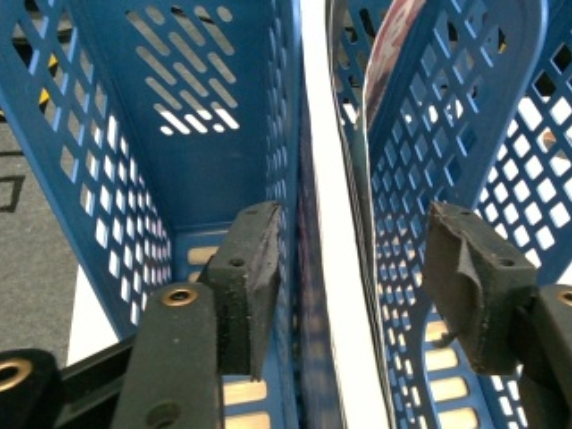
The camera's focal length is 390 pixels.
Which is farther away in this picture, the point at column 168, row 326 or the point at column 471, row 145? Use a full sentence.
Comparing how far the point at column 168, row 326 and the point at column 471, row 145 are from the camera, the farther is the point at column 471, row 145.

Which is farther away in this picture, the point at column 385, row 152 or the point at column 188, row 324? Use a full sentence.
Comparing how far the point at column 385, row 152 and the point at column 188, row 324 are from the camera, the farther is the point at column 385, row 152.

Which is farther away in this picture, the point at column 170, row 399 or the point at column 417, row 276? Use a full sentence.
Comparing how far the point at column 170, row 399 and the point at column 417, row 276 are from the camera, the farther is the point at column 417, row 276.

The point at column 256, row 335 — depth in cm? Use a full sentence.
From the lens, the point at column 256, row 335 is about 8.1cm away.

